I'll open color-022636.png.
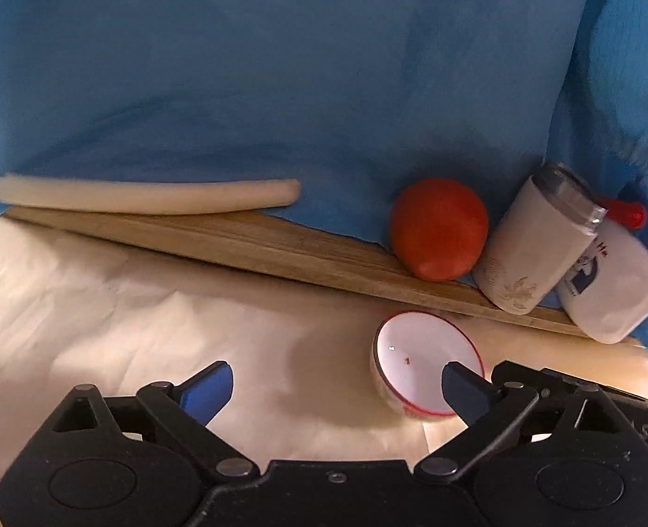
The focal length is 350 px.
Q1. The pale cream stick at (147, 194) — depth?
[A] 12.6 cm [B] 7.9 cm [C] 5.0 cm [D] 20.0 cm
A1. D

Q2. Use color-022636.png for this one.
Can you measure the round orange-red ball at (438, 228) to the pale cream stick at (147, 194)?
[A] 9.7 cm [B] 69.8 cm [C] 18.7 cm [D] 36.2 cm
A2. C

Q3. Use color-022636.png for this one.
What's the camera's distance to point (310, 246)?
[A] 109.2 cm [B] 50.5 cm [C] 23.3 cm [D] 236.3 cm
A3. C

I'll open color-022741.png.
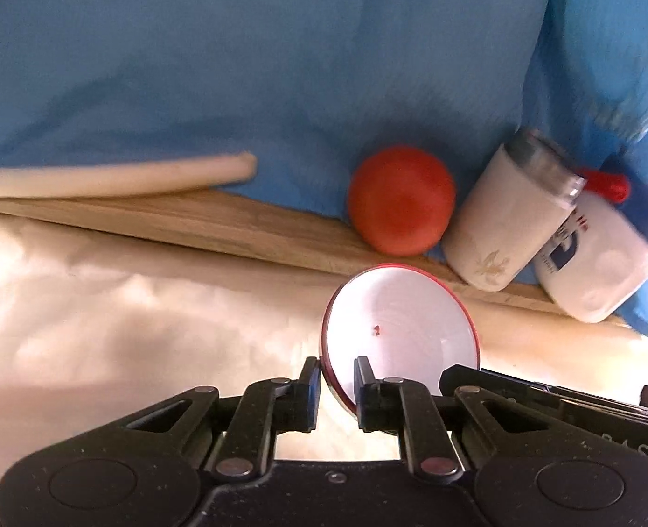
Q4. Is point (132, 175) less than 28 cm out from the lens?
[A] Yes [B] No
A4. A

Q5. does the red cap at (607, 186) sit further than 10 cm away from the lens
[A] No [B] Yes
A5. B

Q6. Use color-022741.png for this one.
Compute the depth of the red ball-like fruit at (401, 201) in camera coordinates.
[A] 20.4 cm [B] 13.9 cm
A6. A

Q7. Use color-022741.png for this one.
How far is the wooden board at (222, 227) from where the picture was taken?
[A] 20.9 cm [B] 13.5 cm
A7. A

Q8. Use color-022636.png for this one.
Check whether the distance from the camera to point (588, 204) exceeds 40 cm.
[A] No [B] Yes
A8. A

